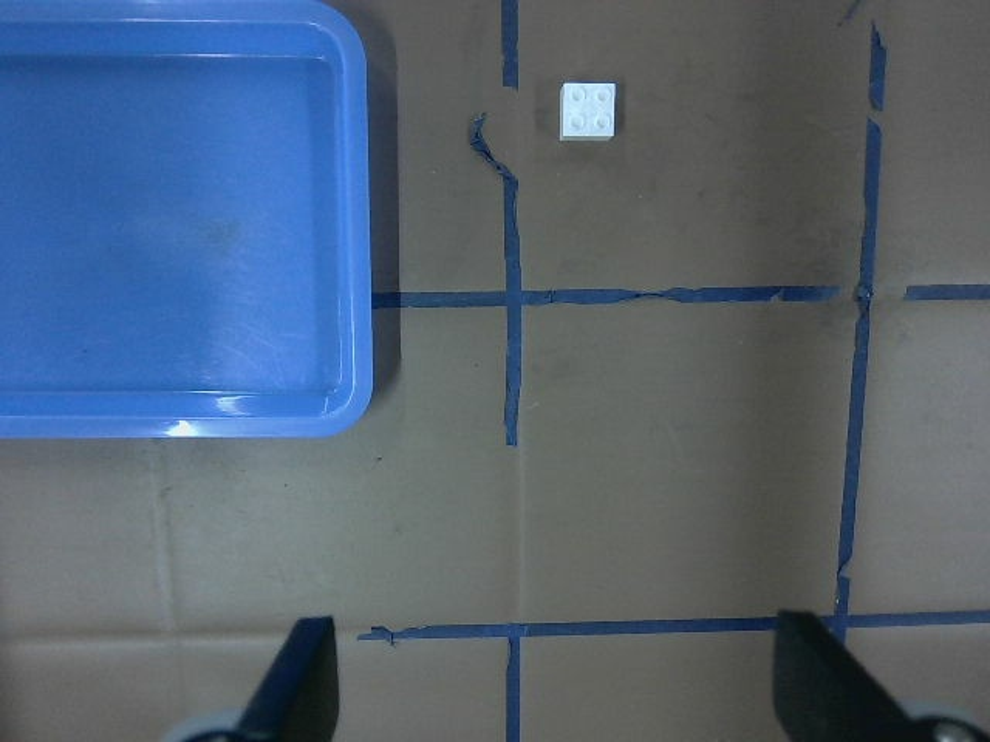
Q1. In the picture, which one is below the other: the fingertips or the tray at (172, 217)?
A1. the fingertips

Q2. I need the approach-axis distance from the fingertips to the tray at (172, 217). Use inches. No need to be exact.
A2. 13 in

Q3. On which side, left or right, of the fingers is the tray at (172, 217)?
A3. left

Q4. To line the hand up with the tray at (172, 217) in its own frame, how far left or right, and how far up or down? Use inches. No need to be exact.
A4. left: 9 in / up: 5 in

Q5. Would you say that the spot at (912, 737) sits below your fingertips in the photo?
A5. yes

